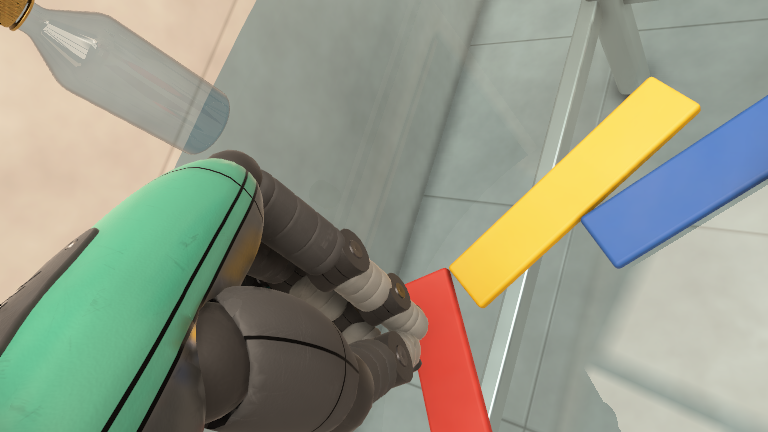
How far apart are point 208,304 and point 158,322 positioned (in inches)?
0.59

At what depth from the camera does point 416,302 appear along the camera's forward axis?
264 mm

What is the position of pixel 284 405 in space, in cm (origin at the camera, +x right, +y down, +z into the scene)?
(-1.9, 3.7, 10.2)

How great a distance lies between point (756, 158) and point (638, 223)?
0.159 ft

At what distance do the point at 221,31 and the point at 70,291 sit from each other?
738 mm

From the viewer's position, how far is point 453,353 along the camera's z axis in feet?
0.80

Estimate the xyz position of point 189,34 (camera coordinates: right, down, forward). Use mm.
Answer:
(-263, -245, 709)

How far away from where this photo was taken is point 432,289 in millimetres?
262

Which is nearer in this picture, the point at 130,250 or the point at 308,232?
the point at 130,250

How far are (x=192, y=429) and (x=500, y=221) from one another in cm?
19.5

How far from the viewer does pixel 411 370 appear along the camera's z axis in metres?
0.17

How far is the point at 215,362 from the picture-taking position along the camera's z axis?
0.299ft

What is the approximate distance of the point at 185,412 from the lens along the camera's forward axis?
0.268ft

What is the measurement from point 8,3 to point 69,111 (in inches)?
12.59

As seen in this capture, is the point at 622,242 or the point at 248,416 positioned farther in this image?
the point at 622,242

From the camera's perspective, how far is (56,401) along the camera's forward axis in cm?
6.9

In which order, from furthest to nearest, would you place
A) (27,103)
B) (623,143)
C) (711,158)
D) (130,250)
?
(27,103) → (623,143) → (711,158) → (130,250)

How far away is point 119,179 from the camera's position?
0.66m

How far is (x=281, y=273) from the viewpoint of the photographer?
7.00 inches

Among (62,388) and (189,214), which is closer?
(62,388)

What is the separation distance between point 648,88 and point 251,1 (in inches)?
26.78

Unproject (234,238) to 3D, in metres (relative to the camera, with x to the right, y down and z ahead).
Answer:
(-0.032, 0.005, 0.112)

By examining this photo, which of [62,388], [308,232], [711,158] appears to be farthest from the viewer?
[711,158]
